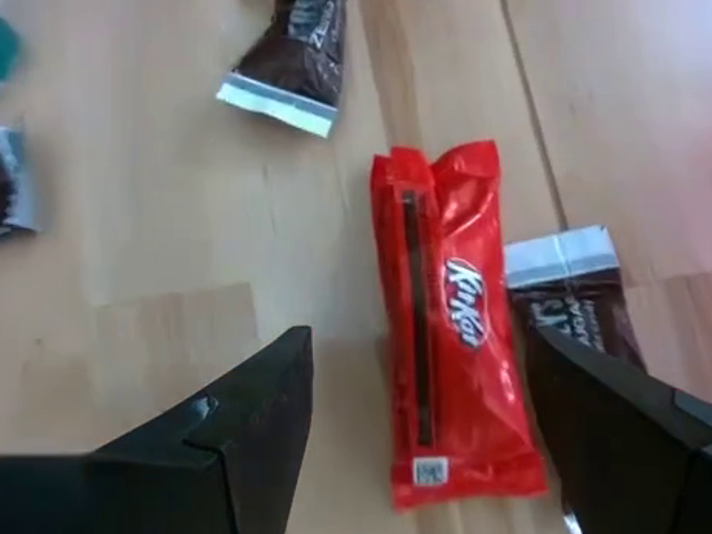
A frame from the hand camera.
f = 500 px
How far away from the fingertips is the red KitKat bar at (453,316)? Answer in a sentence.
Right now, the red KitKat bar at (453,316) is 14 mm from the gripper tips.
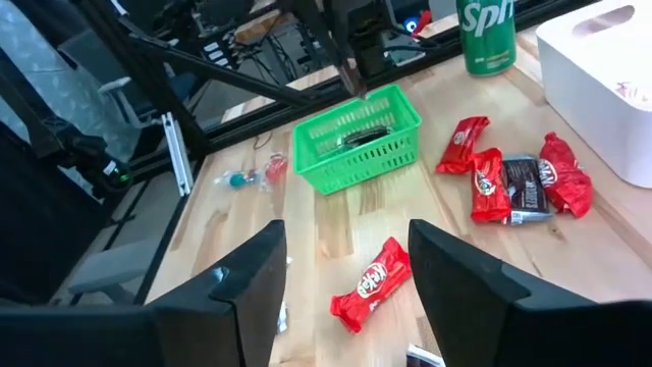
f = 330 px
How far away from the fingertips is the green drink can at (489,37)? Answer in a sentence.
Right now, the green drink can at (489,37) is 420 mm from the gripper tips.
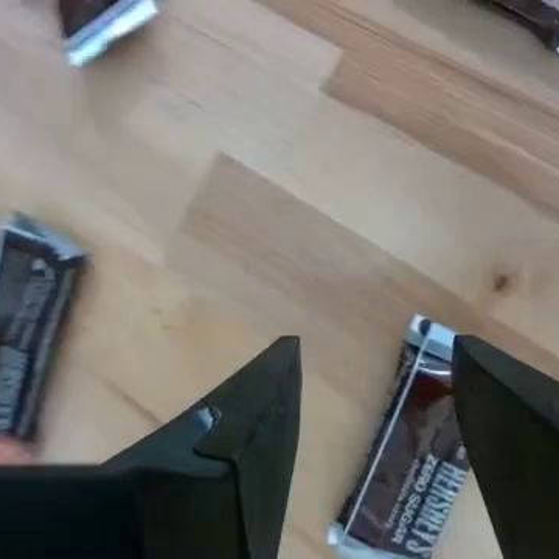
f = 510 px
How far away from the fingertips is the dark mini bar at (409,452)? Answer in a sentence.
Right now, the dark mini bar at (409,452) is 53 mm from the gripper tips.
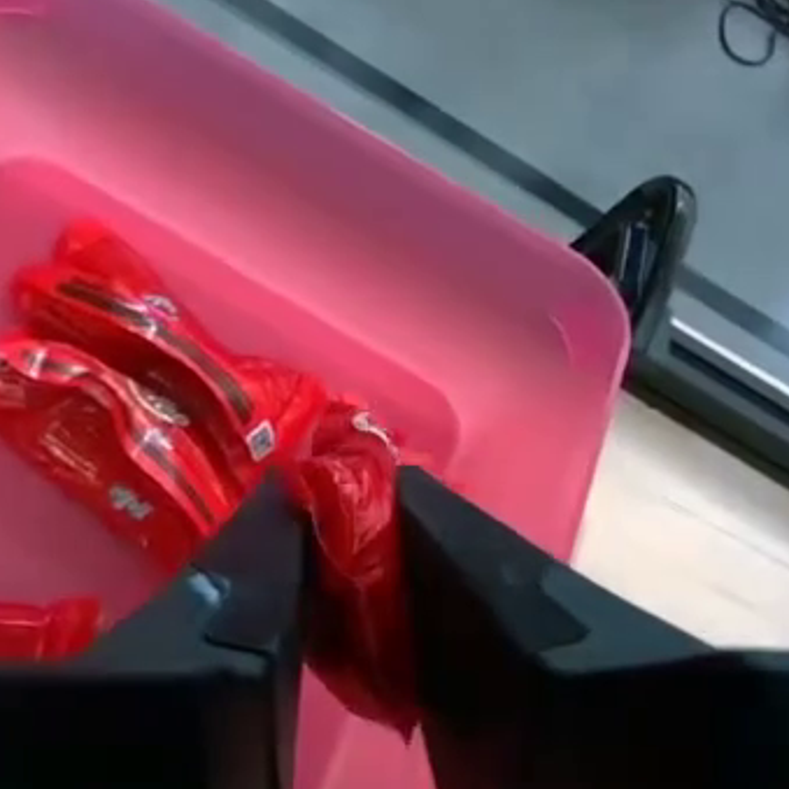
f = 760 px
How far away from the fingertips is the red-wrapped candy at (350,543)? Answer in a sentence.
Right now, the red-wrapped candy at (350,543) is 23 mm from the gripper tips.
